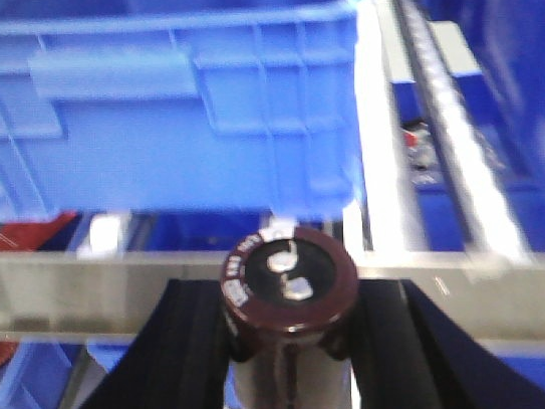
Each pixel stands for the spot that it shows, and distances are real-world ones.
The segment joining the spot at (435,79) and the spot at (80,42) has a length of 41.2 cm.
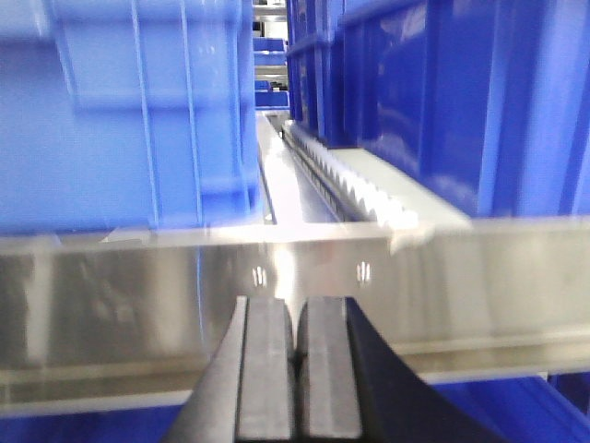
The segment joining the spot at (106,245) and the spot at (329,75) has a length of 53.9 cm.
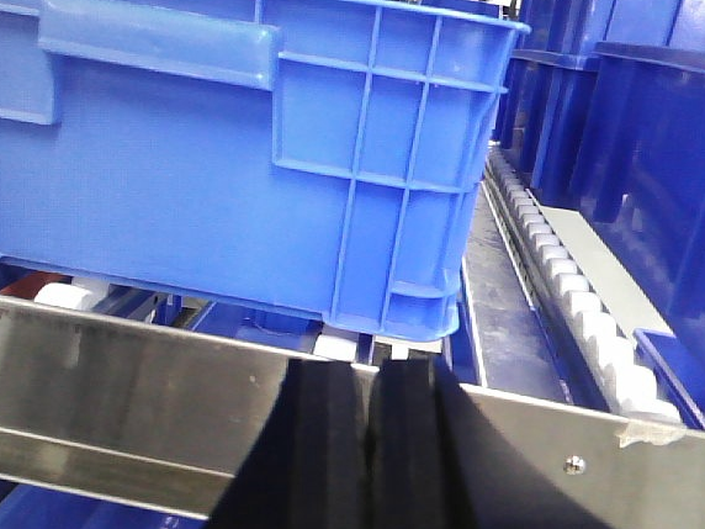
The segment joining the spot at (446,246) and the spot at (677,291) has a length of 19.2 cm.
